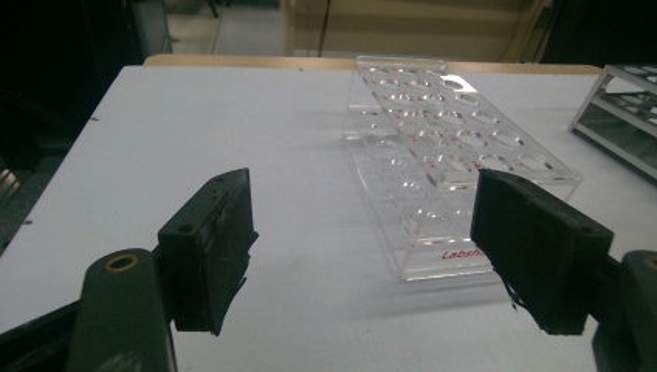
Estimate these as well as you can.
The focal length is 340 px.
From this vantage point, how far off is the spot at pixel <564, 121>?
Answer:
0.386 meters
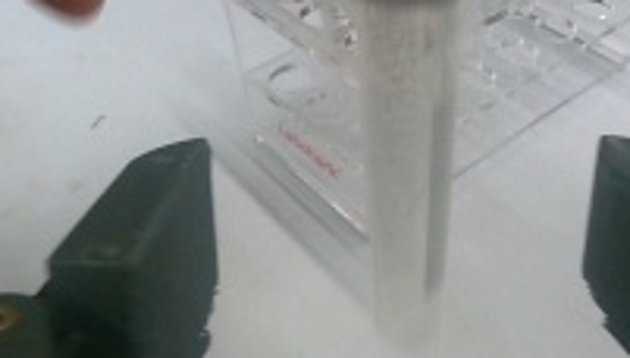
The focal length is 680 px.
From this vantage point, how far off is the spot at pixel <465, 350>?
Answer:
0.213 meters
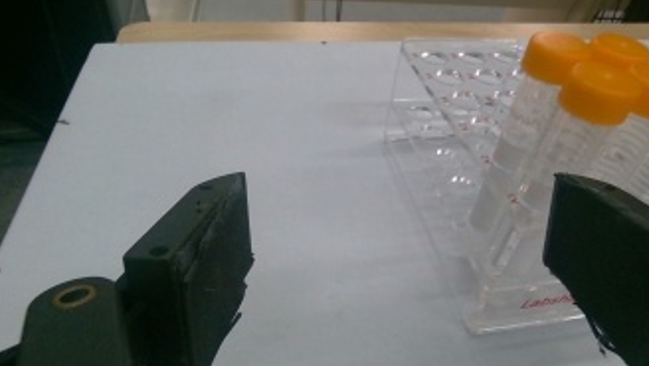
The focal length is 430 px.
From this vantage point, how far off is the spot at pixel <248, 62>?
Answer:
0.379 meters
